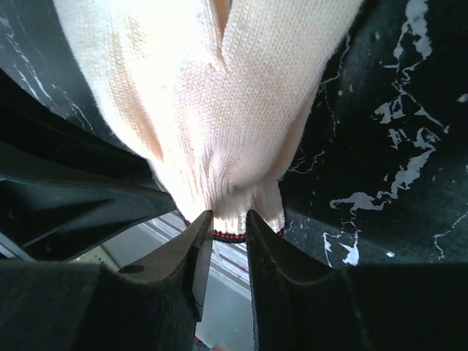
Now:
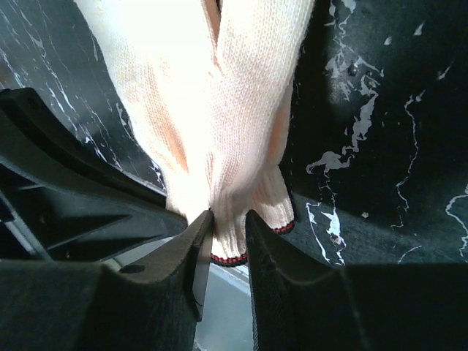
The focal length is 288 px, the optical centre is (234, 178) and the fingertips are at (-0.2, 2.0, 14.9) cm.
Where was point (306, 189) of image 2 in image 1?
[326, 220]
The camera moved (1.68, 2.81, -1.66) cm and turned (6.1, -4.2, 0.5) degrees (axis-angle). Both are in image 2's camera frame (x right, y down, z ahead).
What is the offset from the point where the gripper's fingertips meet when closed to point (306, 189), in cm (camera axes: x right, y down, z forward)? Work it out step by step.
Same point in image 1: (326, 220)
Lens distortion: small
With the camera's turn undone = (326, 220) rotated by (-6.1, 4.2, -0.5) degrees = (353, 253)
Shift in y = 253 - 189 = 64 px
Pixels from centre = 253 - 178 = 75 px
Depth = (focal length * move down - pixels from centre * move ahead) / shift = (288 * 2.81 - 75 * (-1.66)) / 64 = (809.28 - (-124.5)) / 64 = 933.78 / 64 = 14.6 cm
Right of the camera = (x - centre x) * depth / focal length = (306 - 234) * 14.6 / 288 = 3.7 cm
Down from the camera = (y - centre y) * depth / focal length = (189 - 178) * 14.6 / 288 = 0.6 cm
Offset = (right, down, depth) - fingertips = (3.7, 0.6, 14.6) - (-0.2, 2.0, 14.9) = (3.9, -1.4, -0.3) cm
Between the fingers? maybe
